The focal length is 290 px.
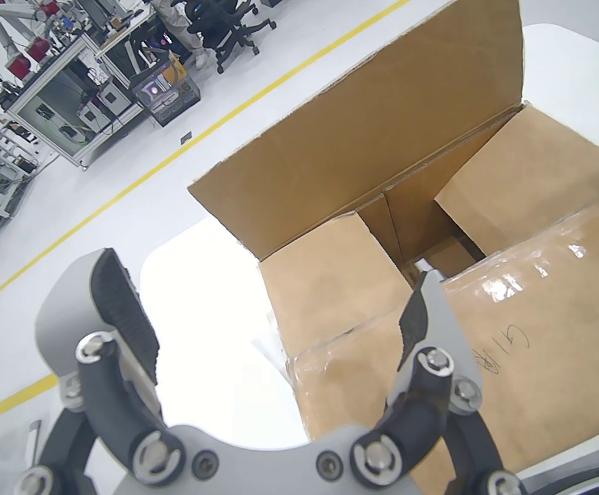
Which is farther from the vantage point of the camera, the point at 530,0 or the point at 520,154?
the point at 530,0

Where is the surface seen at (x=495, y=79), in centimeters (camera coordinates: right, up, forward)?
(17.2, 14.7, 26.6)

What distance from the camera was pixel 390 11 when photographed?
6.864 feet

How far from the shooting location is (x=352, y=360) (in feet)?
0.727

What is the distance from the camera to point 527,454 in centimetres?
16.6

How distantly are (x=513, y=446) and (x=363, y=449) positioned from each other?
175 mm

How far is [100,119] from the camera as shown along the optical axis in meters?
2.848

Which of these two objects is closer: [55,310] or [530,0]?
[55,310]

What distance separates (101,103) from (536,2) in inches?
138.58

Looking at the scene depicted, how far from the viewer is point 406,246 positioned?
1.268ft

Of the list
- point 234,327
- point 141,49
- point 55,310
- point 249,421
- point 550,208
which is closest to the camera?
point 55,310

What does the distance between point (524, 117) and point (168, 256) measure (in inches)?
25.96

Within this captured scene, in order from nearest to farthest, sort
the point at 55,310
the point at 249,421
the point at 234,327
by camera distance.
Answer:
the point at 55,310 → the point at 249,421 → the point at 234,327

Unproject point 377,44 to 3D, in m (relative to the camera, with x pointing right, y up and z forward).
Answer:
(0.507, 1.313, 1.941)

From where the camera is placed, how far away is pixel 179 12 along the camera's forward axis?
2779mm

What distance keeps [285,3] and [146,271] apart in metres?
3.556

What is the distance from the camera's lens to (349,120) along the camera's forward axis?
10.05 inches

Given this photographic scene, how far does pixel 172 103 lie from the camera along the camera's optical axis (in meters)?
2.634

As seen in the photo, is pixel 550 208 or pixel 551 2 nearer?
pixel 550 208

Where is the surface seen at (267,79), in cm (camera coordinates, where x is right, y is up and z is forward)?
(-24.8, 131.1, 229.4)

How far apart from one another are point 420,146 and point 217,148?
6.651 feet

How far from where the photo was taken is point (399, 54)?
0.754 ft

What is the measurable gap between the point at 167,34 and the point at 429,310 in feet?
13.522
